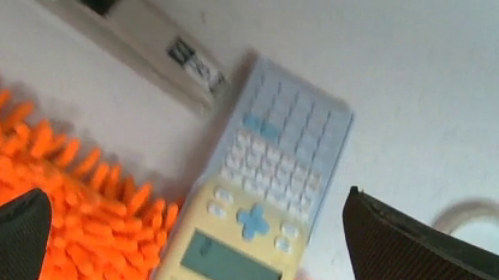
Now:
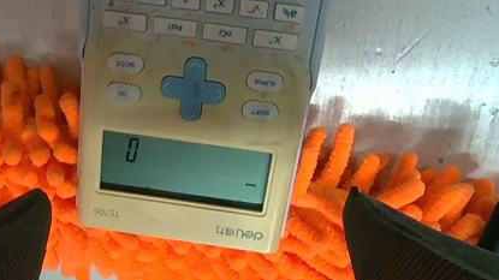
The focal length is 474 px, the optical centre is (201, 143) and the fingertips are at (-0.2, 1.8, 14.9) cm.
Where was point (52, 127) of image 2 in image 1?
[159, 218]
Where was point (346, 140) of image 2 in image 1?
out of view
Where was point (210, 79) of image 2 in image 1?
[263, 219]
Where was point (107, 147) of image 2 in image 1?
[193, 240]
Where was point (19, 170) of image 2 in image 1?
[125, 239]
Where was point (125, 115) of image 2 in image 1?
[211, 224]
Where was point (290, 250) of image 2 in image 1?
out of view
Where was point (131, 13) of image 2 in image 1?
[235, 172]
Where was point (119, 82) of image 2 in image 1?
[215, 204]
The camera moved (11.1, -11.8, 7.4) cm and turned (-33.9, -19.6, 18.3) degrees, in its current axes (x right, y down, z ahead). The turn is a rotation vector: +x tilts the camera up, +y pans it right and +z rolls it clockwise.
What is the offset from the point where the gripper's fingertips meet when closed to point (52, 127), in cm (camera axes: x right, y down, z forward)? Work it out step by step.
Match in image 1: (159, 218)
Lens distortion: small
Corrected for the turn = (159, 218) rotated by (33.9, 19.6, -18.3) degrees = (309, -96)
Shift in x = 309 − 52 = 257 px
Pixels from centre = 309 − 201 = 108 px
Depth = (focal length × move right − pixels from centre × move ahead) / shift = (474 × 11.1 − 108 × 7.4) / 257 = (5261.4 − 799.2) / 257 = 4462.2 / 257 = 17.4 cm
Right of the camera = (x − centre x) × depth / focal length = (52 − 201) × 17.4 / 474 = -5.5 cm
Down from the camera = (y − centre y) × depth / focal length = (127 − 143) × 17.4 / 474 = -0.6 cm
From the fingertips = (right, down, depth) − fingertips = (-5.5, -0.6, 17.4) − (-0.2, 1.8, 14.9) = (-5.3, -2.4, 2.5) cm
Between the fingers? no
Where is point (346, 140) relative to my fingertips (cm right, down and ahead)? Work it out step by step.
Match in image 1: out of view, so can't triangulate
Estimated depth ≈ 18.6 cm
Right of the camera = (x − centre x) × depth / focal length = (346 − 201) × 18.6 / 474 = 5.7 cm
Down from the camera = (y − centre y) × depth / focal length = (140 − 143) × 18.6 / 474 = -0.1 cm
From the fingertips = (right, down, depth) − fingertips = (5.7, -0.1, 18.6) − (-0.2, 1.8, 14.9) = (5.9, -1.9, 3.7) cm
Between the fingers? no
